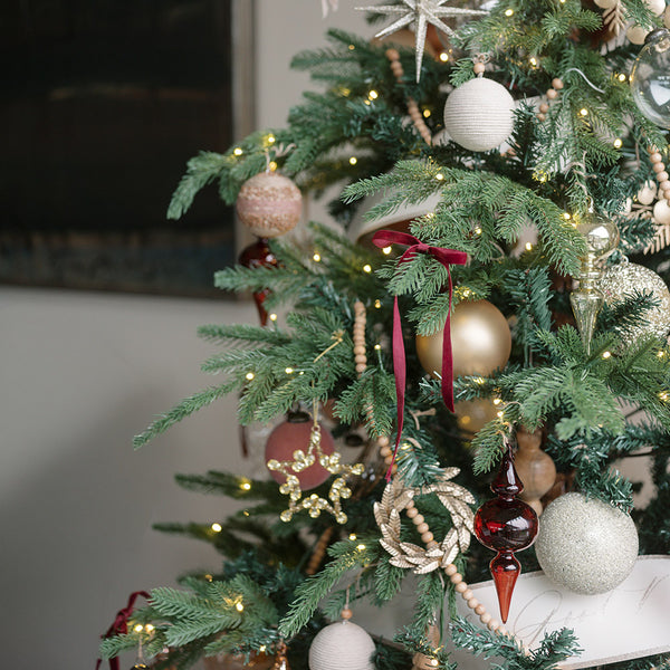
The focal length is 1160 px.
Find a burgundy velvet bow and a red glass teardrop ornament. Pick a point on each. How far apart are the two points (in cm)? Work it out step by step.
Burgundy velvet bow: pixel (396, 326), depth ≈ 109.6 cm
Red glass teardrop ornament: pixel (506, 530), depth ≈ 107.6 cm
Offset in the image plane ≈ 21.4 cm
Depth offset = 109.6 - 107.6 = 2.0 cm
Straight-line distance = sqrt(offset in the image plane^2 + depth offset^2) = sqrt(21.4^2 + 2.0^2) = 21.5 cm
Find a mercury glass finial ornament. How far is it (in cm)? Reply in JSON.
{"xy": [591, 273], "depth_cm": 111.4}
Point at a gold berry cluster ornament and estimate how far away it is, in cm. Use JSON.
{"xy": [307, 462], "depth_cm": 123.4}
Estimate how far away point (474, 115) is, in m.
1.117
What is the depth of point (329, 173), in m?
1.455
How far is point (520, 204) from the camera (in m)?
1.066
